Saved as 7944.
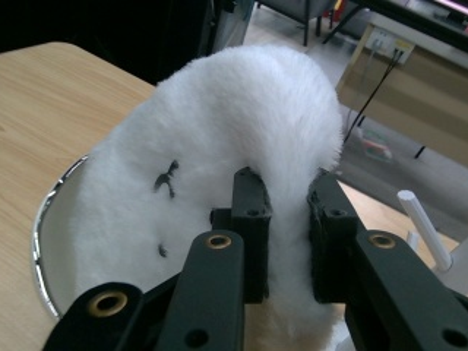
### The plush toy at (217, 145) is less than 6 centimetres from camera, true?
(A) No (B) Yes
A

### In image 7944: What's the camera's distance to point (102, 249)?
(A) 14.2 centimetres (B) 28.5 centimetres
A

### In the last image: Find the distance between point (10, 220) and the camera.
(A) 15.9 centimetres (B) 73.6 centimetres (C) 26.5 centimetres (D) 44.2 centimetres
C

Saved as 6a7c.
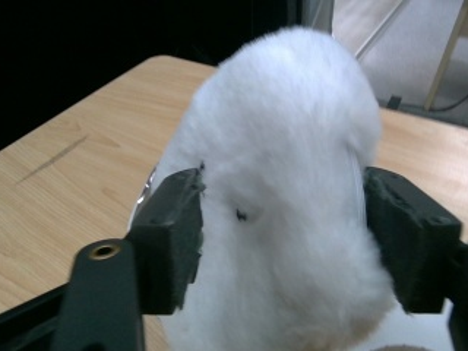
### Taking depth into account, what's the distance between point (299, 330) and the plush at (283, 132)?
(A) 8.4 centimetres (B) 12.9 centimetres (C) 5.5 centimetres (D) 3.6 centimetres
C

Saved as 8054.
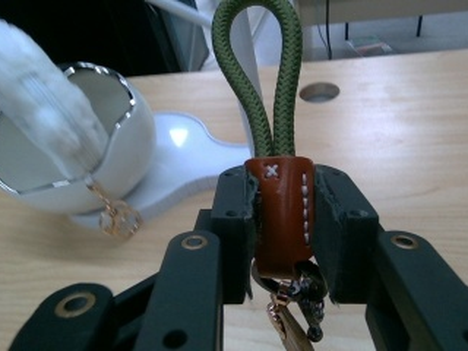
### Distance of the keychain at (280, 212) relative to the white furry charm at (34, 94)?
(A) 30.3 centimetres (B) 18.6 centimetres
B

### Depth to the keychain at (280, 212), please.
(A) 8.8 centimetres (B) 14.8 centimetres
A

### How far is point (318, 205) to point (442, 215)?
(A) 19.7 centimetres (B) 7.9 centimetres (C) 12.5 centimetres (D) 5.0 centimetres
A

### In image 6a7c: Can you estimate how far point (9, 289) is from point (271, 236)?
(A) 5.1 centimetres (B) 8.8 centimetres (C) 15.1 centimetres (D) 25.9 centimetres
D

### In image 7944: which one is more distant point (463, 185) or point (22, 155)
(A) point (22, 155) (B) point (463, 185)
B

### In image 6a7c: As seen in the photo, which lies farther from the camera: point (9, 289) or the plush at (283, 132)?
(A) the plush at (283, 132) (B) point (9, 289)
B

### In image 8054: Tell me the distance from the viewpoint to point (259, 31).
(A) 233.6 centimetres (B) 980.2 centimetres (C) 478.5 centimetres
A

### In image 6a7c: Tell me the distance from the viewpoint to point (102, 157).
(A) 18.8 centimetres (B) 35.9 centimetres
B

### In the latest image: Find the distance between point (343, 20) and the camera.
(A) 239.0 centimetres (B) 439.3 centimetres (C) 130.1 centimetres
C

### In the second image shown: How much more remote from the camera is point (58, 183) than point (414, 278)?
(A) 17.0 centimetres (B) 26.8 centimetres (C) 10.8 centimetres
B

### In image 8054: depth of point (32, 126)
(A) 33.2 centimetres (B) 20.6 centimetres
B

